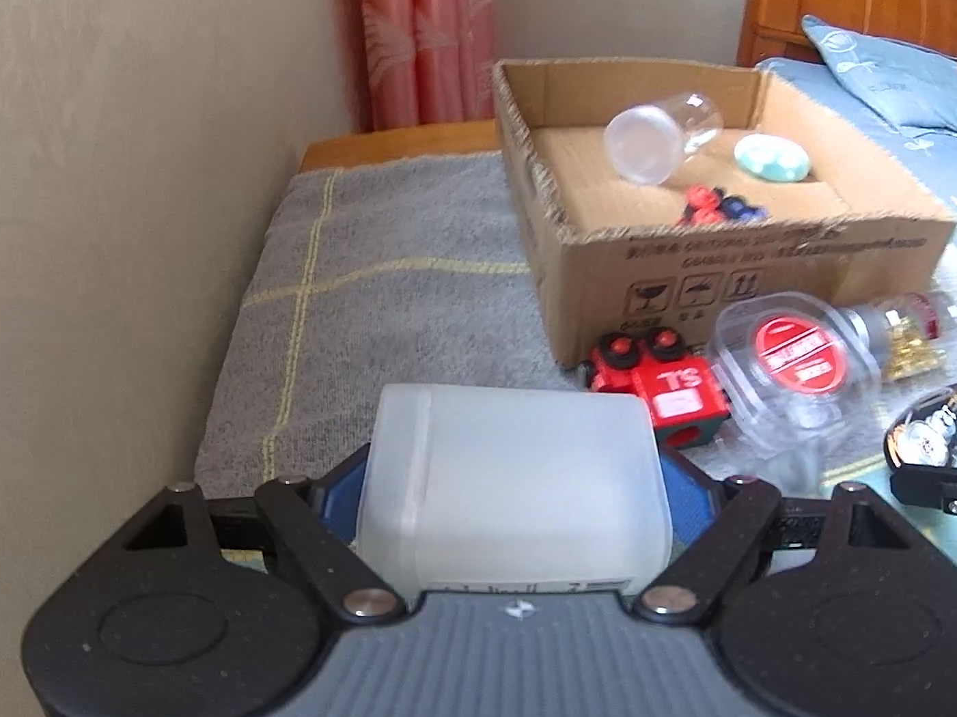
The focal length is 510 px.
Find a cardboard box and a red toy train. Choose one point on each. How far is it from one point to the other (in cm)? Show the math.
Cardboard box: pixel (731, 270), depth ≈ 20.6 cm
Red toy train: pixel (656, 382), depth ≈ 20.0 cm
Difference in the image plane ≈ 6.0 cm
Depth difference = 20.6 - 20.0 = 0.6 cm
Total distance = √(difference in the image plane² + depth difference²) = √(6.0² + 0.6²) = 6.0 cm
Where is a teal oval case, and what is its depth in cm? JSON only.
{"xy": [772, 160], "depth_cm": 33.2}
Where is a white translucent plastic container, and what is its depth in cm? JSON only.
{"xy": [505, 440], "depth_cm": 13.0}
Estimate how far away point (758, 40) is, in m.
1.049
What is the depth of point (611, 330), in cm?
21.8
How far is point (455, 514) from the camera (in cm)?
11.5
